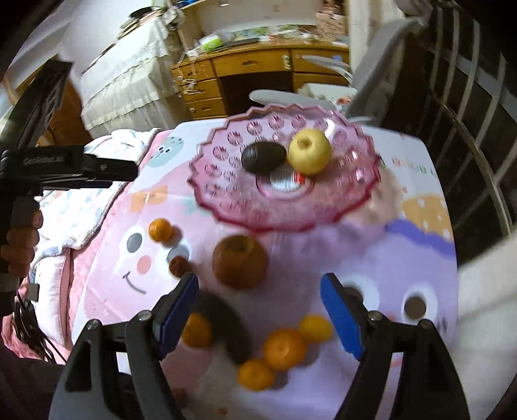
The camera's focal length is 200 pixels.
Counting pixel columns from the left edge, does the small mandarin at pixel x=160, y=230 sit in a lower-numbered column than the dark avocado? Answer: yes
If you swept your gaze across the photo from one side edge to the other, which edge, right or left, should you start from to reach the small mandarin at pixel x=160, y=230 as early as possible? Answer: left
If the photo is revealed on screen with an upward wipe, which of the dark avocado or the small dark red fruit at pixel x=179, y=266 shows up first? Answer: the small dark red fruit
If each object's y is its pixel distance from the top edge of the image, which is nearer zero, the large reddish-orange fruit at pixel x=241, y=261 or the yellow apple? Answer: the yellow apple
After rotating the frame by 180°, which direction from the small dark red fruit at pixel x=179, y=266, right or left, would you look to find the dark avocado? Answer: left
